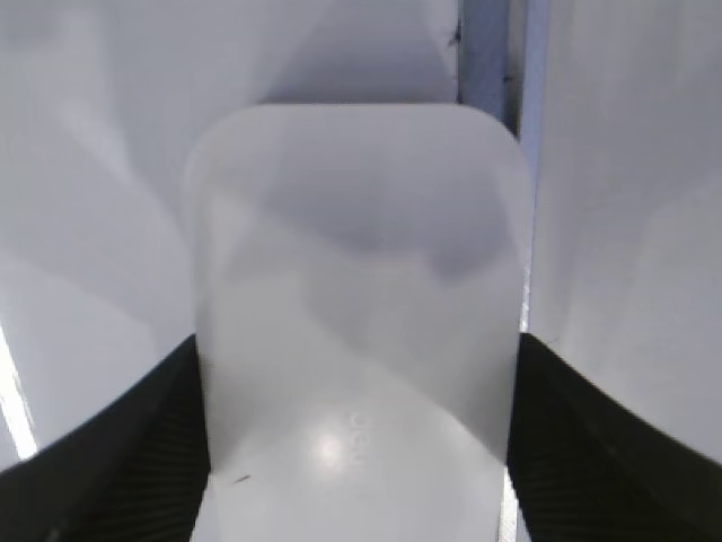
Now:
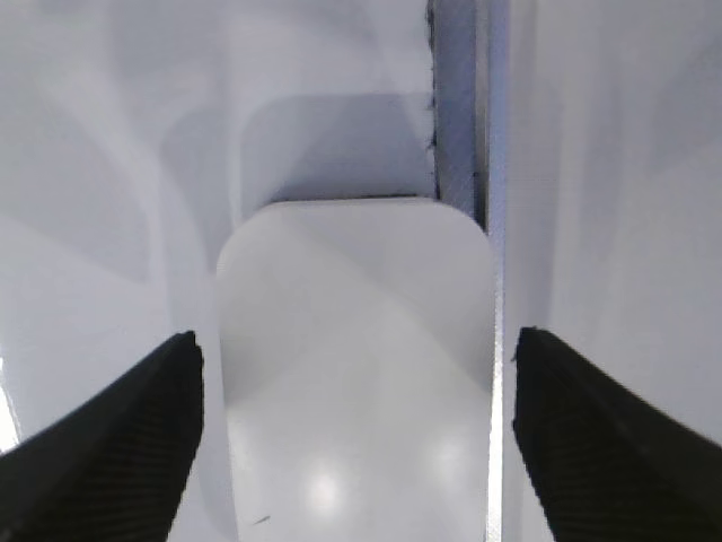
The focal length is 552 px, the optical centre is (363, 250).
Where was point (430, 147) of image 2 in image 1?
[452, 43]
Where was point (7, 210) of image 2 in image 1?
out of view
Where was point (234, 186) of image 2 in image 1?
[210, 87]
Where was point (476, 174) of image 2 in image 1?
[507, 79]
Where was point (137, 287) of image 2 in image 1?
[96, 209]
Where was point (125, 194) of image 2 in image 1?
[78, 94]
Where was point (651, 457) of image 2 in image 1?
on the gripper
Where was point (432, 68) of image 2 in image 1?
out of view
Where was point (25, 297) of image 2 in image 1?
out of view
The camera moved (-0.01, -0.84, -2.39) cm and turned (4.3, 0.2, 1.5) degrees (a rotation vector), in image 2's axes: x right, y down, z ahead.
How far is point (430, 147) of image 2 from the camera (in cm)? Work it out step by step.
Match in image 1: (452, 43)
Lens distortion: small
Corrected for the turn = (452, 43) rotated by (-4.3, -0.2, -1.5) degrees = (443, 87)
Disparity in y = 87 - 147 = -60 px
Pixels from centre = 87 - 250 = -163 px
Depth = (focal length * move down - pixels from centre * move ahead) / disparity = (552 * (-0.84) - (-163) * (-2.39)) / (-60) = (-463.68 - 389.57) / (-60) = -853.25 / (-60) = 14.2 cm
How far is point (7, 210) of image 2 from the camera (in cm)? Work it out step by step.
Match in image 1: out of view, so can't triangulate
Depth ≈ 14.6 cm
